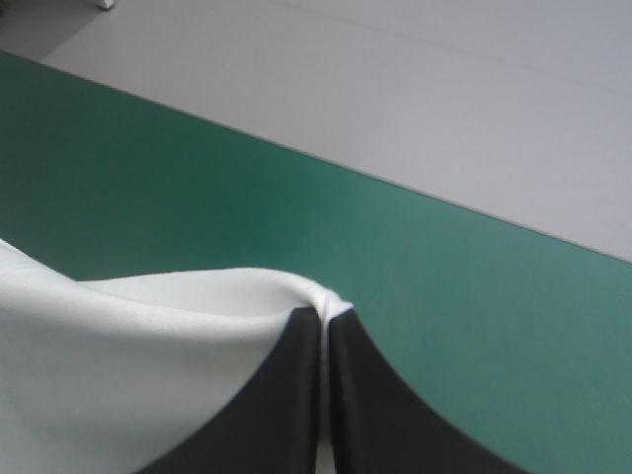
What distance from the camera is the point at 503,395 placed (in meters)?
0.465

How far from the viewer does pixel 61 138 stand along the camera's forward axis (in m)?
0.641

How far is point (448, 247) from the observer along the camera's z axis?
56.9 centimetres

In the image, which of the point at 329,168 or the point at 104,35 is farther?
the point at 104,35

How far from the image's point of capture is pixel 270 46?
6.980ft

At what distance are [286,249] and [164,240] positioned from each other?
0.454 ft

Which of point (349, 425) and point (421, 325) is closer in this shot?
point (349, 425)

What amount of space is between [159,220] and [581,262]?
488 millimetres

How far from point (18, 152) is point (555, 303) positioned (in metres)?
0.662

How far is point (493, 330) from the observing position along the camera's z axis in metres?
0.506

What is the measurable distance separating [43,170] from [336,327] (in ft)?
1.997

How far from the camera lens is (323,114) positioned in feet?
6.084

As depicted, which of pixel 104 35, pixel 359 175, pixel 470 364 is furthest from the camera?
pixel 104 35

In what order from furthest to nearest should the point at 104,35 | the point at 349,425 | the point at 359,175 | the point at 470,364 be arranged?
the point at 104,35
the point at 359,175
the point at 470,364
the point at 349,425

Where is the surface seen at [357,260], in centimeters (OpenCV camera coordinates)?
(4.9, 5.2, 55.0)

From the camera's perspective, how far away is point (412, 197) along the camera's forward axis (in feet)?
2.016

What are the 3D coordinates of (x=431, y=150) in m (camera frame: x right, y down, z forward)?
(0.414, -0.226, 1.744)

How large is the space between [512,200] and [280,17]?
1367 mm

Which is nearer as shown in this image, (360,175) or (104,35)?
(360,175)

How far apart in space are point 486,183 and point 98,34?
1732 mm

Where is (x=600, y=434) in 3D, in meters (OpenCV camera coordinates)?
(0.260, 0.201, 0.448)

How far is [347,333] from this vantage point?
0.102m

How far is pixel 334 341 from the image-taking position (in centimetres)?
10.0
